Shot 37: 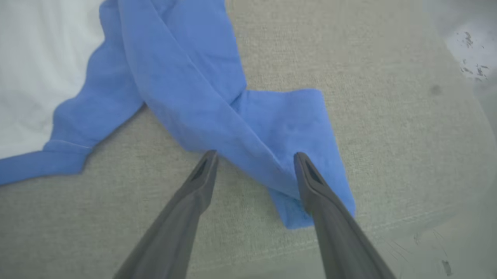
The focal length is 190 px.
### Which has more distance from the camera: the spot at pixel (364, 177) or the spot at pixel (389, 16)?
spot at pixel (389, 16)

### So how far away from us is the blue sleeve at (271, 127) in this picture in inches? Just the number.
5.8

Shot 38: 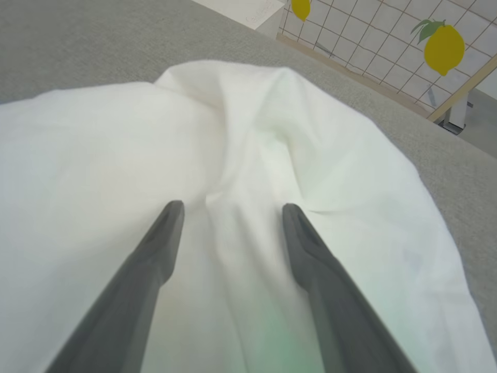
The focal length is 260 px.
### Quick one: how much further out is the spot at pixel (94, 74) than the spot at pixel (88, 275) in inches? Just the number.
2.9

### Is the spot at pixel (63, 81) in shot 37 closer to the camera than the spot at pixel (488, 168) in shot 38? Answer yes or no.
Yes

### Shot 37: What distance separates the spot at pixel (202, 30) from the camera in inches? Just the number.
5.7

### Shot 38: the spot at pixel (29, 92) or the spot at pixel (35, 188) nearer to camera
spot at pixel (35, 188)

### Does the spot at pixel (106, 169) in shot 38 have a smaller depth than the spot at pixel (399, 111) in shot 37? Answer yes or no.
Yes

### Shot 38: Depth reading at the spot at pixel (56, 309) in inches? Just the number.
3.6

